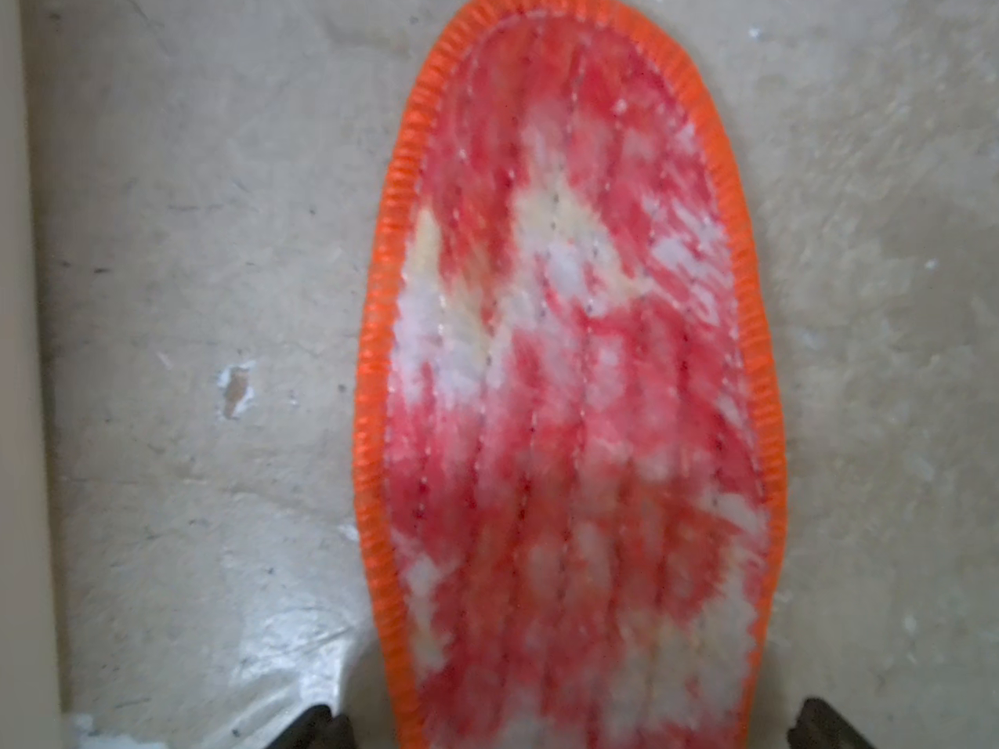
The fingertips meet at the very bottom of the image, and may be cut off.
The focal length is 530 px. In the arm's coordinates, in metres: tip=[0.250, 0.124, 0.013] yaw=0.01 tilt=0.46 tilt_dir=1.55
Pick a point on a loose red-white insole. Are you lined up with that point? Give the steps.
Loose red-white insole: pixel (571, 420)
Going straight down, the gripper lands at: (565, 733)
Gap right in the image ≈ 0.001 m
Gap up in the image ≈ 0.053 m
Image right, in the arm's axes = (cos(yaw), sin(yaw)) = (cos(0.01), sin(0.01)) = (1.000, 0.010)
Image up, in the arm's axes = (-sin(yaw), cos(yaw)) = (-0.010, 1.000)
Move = gap right * image right + gap up * image up = 0.001 * (1.000, 0.010) + 0.053 * (-0.010, 1.000) = (0.000, 0.053) m
Target = tip + move = (0.250, 0.124) + (0.000, 0.053) = (0.250, 0.177) m
Distance to move = sqrt(0.000^2 + 0.053^2) = 0.053 m
Lined up (within 0.02 m)? 0.053 >= 0.02, so no
